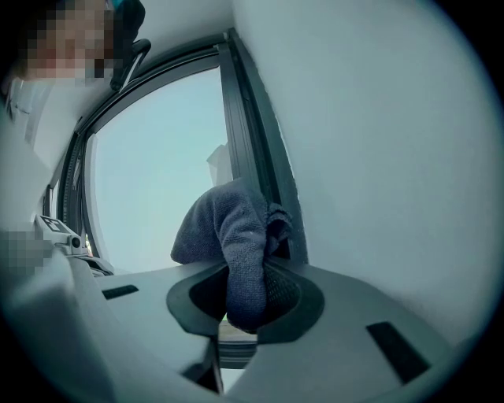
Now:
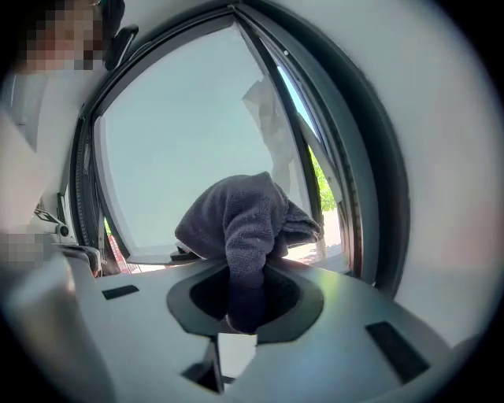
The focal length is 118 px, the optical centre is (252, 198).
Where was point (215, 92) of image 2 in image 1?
[187, 144]
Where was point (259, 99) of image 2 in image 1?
[218, 162]
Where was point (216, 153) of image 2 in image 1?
[181, 207]
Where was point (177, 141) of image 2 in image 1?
[151, 187]
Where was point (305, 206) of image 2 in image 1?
hidden
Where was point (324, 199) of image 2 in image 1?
hidden
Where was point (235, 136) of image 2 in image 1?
[198, 195]
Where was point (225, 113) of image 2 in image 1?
[193, 169]
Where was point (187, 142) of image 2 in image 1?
[158, 190]
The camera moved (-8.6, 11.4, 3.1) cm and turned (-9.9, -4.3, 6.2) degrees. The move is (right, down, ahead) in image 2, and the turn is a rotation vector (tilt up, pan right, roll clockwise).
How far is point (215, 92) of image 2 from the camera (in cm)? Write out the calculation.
Same point in image 1: (187, 144)
Lens distortion: too large to triangulate
Depth: about 27.7 cm
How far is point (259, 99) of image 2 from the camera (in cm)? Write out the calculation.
Same point in image 1: (218, 162)
Lens distortion: too large to triangulate
Depth: about 23.2 cm
